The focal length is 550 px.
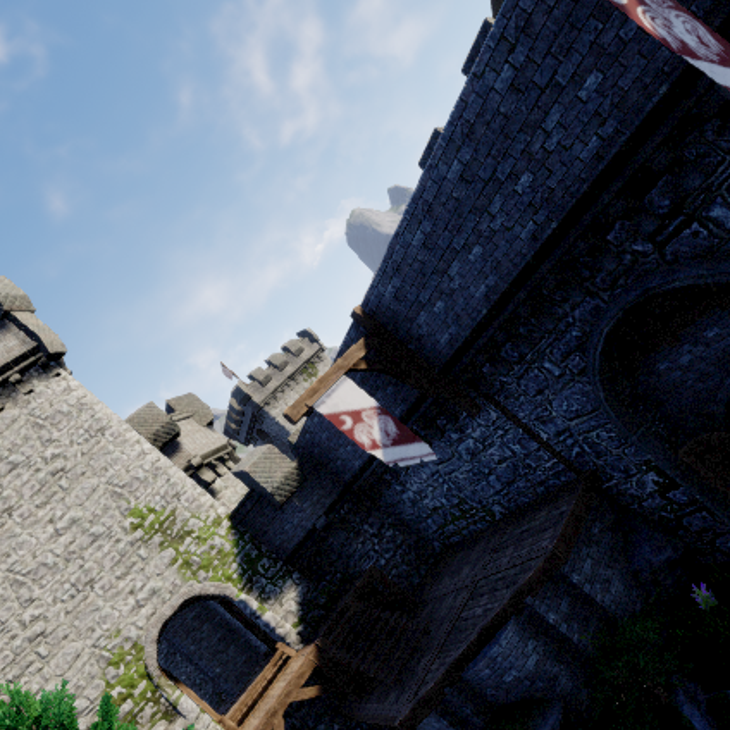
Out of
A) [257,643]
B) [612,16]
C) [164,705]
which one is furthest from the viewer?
[257,643]

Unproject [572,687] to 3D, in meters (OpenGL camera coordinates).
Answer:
(4.54, -6.95, -11.55)

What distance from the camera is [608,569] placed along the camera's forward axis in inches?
486

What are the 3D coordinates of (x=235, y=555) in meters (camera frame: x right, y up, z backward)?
(-4.38, -6.70, -20.48)

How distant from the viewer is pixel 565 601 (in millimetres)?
12008

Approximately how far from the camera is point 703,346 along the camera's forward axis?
10184mm

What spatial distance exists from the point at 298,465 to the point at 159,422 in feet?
26.2

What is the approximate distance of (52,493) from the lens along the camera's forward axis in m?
20.1

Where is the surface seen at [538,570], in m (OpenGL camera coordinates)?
(3.86, -4.50, -11.78)

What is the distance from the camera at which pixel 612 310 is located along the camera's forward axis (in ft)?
31.8

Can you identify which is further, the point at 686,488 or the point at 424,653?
the point at 424,653

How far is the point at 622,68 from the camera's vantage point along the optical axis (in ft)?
22.8

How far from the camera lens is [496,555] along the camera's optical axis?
14.8 metres

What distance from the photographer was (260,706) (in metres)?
18.0

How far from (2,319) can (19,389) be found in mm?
2826

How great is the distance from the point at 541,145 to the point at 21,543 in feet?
63.9

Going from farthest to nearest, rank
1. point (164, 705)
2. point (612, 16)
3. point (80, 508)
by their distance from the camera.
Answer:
1. point (80, 508)
2. point (164, 705)
3. point (612, 16)

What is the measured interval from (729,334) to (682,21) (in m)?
7.10

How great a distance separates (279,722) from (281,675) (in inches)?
111

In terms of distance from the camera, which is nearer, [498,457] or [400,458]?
[400,458]

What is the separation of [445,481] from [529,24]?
13323mm

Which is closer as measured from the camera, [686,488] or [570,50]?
[570,50]

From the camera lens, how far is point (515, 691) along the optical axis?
1169 cm
